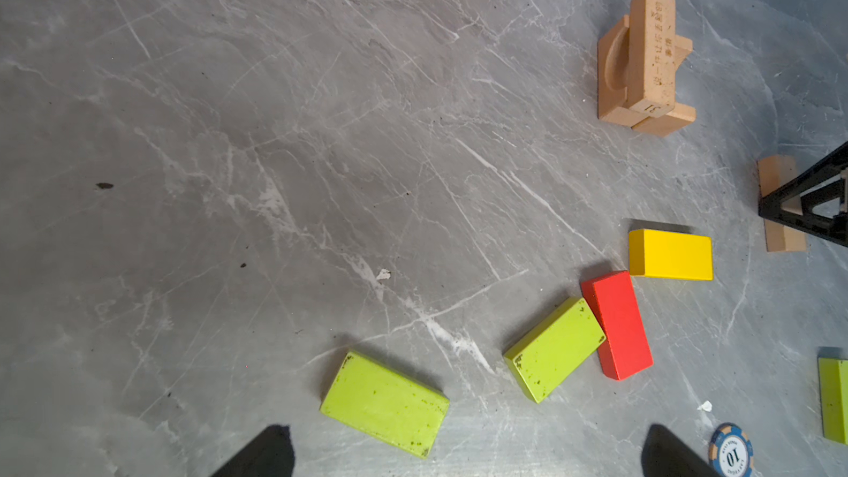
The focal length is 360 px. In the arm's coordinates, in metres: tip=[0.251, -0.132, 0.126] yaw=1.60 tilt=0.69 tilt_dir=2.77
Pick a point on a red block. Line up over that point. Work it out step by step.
Red block: pixel (617, 325)
Spot straight below the gripper: (405, 375)
Offset right in the picture ≈ 0.135 m
Offset up in the picture ≈ 0.020 m
Picture right, in the arm's axes = (cos(yaw), sin(yaw)) = (cos(1.60), sin(1.60)) = (-0.029, 1.000)
Picture up, in the arm's axes = (-sin(yaw), cos(yaw)) = (-1.000, -0.029)
Move = offset right × picture right + offset up × picture up = 0.135 × (-0.029, 1.000) + 0.020 × (-1.000, -0.029) = (-0.024, 0.134) m
Goal = tip + move = (0.251, -0.132) + (-0.024, 0.134) = (0.227, 0.002) m
Distance to move = √((-0.024)² + 0.134²) = 0.136 m
Lined up already (within 0.02 m)? 0.136 ≥ 0.02, so no
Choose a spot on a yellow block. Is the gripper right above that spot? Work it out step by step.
Yellow block: pixel (671, 255)
Spot straight below the gripper: (405, 375)
Offset right in the picture ≈ 0.182 m
Offset up in the picture ≈ 0.064 m
Picture right, in the arm's axes = (cos(yaw), sin(yaw)) = (cos(1.60), sin(1.60)) = (-0.029, 1.000)
Picture up, in the arm's axes = (-sin(yaw), cos(yaw)) = (-1.000, -0.029)
Move = offset right × picture right + offset up × picture up = 0.182 × (-0.029, 1.000) + 0.064 × (-1.000, -0.029) = (-0.069, 0.180) m
Goal = tip + move = (0.251, -0.132) + (-0.069, 0.180) = (0.182, 0.048) m
Distance to move = √((-0.069)² + 0.180²) = 0.193 m
Lined up (within 0.02 m)? 0.193 ≥ 0.02, so no
